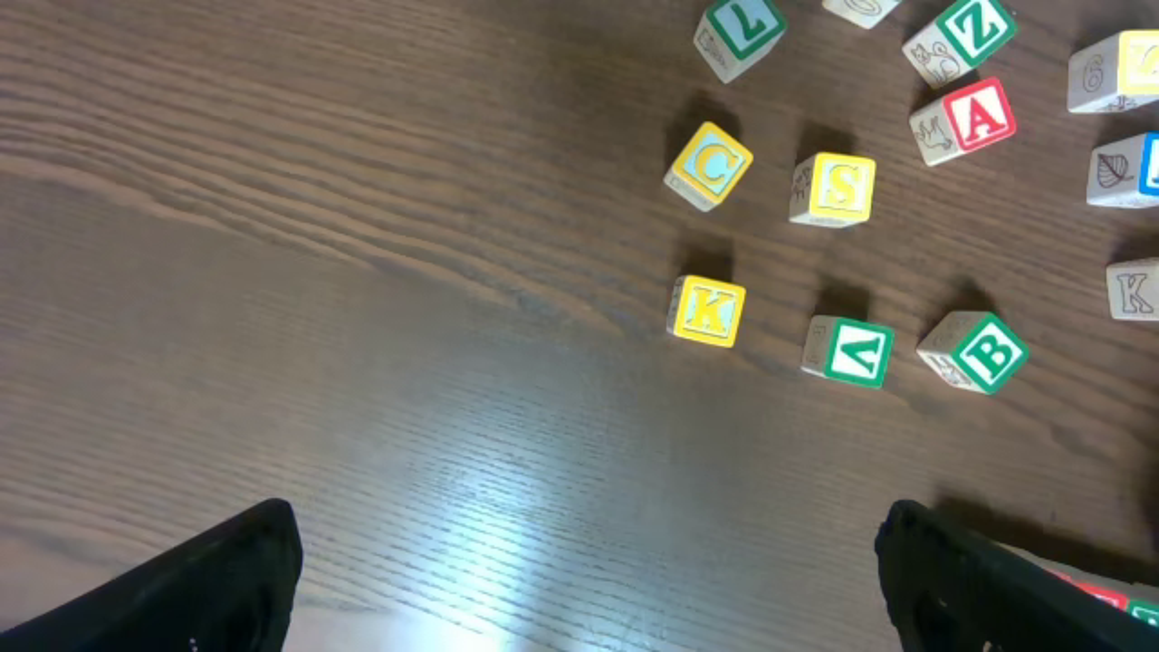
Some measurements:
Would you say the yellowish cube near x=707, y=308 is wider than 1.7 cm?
yes
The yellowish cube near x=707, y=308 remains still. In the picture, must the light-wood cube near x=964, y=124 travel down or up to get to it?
down
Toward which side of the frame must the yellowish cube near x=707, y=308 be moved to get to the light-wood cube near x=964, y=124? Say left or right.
right
